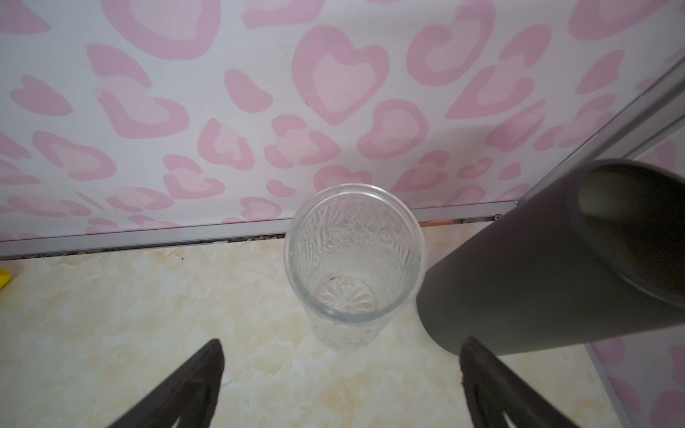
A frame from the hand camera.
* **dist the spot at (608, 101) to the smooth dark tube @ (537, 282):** 22.8 cm.
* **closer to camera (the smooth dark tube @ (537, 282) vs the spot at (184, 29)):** The smooth dark tube @ (537, 282).
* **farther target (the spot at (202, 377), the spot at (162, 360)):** The spot at (162, 360).
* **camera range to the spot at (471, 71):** 19.3 cm.
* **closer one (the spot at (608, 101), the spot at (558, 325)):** The spot at (558, 325).
